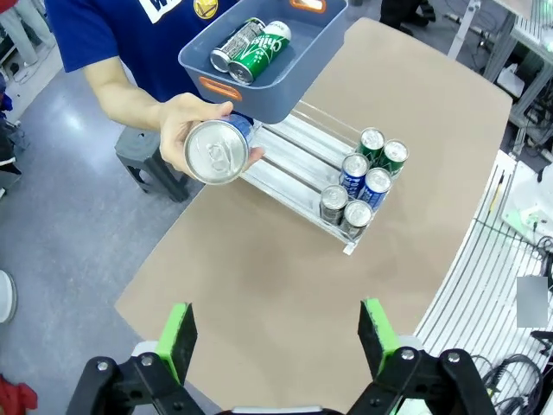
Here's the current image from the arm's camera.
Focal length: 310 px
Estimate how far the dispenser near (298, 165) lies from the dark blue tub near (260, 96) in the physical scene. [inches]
roughly 13.6 inches
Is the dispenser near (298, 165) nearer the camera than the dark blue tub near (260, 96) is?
nope
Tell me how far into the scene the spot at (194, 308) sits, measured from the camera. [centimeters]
Somewhere near 65.9 centimeters.
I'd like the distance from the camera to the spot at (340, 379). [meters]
It's roughly 0.583 meters from the lens.
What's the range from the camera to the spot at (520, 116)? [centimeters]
It's 152.2 centimeters away.
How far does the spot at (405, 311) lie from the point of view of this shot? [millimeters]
Around 615 millimeters.
